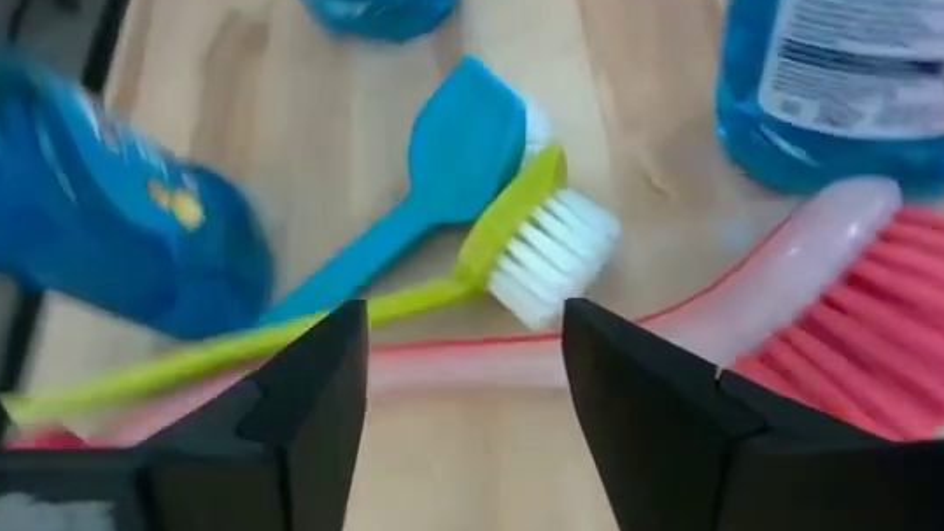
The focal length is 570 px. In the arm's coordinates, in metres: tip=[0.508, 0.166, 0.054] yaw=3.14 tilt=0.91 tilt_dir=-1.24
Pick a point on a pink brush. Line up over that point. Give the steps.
Pink brush: pixel (848, 297)
Where the gripper would land: (545, 394)
Error right in the picture ≈ 0.073 m
Error up in the picture ≈ 0.014 m
Picture right, in the arm's axes = (cos(yaw), sin(yaw)) = (cos(3.14), sin(3.14)) = (-1.000, 0.002)
Picture up, in the arm's axes = (-sin(yaw), cos(yaw)) = (-0.002, -1.000)
Move = error right * picture right + error up * picture up = 0.073 * (-1.000, 0.002) + 0.014 * (-0.002, -1.000) = (-0.073, -0.014) m
Goal = tip + move = (0.508, 0.166) + (-0.073, -0.014) = (0.435, 0.152) m
Length of the move = sqrt((-0.073)^2 + (-0.014)^2) = 0.074 m
Lined up before moving (within 0.02 m)? 0.074 >= 0.02, so no
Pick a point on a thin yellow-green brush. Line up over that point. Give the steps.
Thin yellow-green brush: pixel (524, 246)
Where the gripper would land: (545, 394)
Error right in the picture ≈ 0.005 m, ignoring height (the point only appears left of the landing spot because of the viewpoint)
Error up in the picture ≈ 0.029 m
Picture right, in the arm's axes = (cos(yaw), sin(yaw)) = (cos(3.14), sin(3.14)) = (-1.000, 0.002)
Picture up, in the arm's axes = (-sin(yaw), cos(yaw)) = (-0.002, -1.000)
Move = error right * picture right + error up * picture up = 0.005 * (-1.000, 0.002) + 0.029 * (-0.002, -1.000) = (-0.005, -0.029) m
Goal = tip + move = (0.508, 0.166) + (-0.005, -0.029) = (0.503, 0.137) m
Length of the move = sqrt((-0.005)^2 + (-0.029)^2) = 0.029 m
Lined up before moving (within 0.02 m)? 0.029 >= 0.02, so no
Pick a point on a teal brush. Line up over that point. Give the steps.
Teal brush: pixel (436, 169)
Where the gripper would land: (545, 394)
Error right in the picture ≈ -0.022 m
Error up in the picture ≈ 0.065 m
Picture right, in the arm's axes = (cos(yaw), sin(yaw)) = (cos(3.14), sin(3.14)) = (-1.000, 0.002)
Picture up, in the arm's axes = (-sin(yaw), cos(yaw)) = (-0.002, -1.000)
Move = error right * picture right + error up * picture up = -0.022 * (-1.000, 0.002) + 0.065 * (-0.002, -1.000) = (0.022, -0.065) m
Goal = tip + move = (0.508, 0.166) + (0.022, -0.065) = (0.530, 0.101) m
Length of the move = sqrt(0.022^2 + (-0.065)^2) = 0.069 m
Lined up before moving (within 0.02 m)? 0.069 >= 0.02, so no
